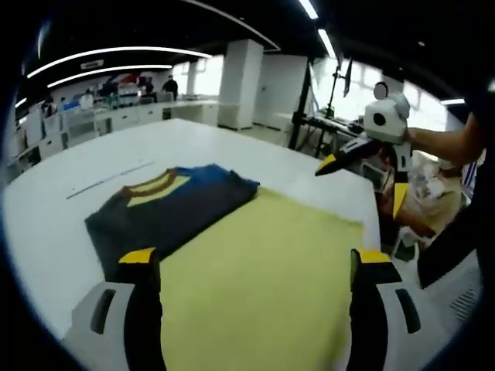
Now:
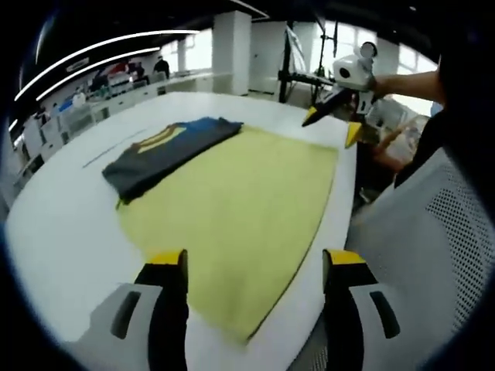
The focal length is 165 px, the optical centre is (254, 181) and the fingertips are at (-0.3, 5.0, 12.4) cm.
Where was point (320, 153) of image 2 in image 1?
[345, 230]
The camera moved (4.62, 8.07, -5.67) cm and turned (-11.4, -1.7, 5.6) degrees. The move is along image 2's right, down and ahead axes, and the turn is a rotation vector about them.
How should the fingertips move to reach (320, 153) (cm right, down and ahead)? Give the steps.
In image 1: (345, 230)
Lens distortion: too large to triangulate
Depth ~ 32.5 cm
Right of the camera ~ 14.0 cm
Down from the camera ~ -5.9 cm
Offset = (right, down, depth) - fingertips = (14.0, -5.9, 32.5) - (-0.3, 5.0, 12.4) = (14.3, -10.9, 20.1) cm
Would the fingertips close on that exact spot? no
